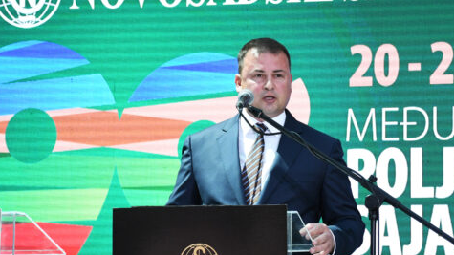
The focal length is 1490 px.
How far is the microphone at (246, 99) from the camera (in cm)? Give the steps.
Edges: (245, 88), (245, 108)
Physical size parallel to the image plane ≈ 5.9 cm
Apparent size = 108 - 88 = 20 px
Distance = focal length · physical size / apparent size = 1490 · 5.9 / 20 = 439.6 cm
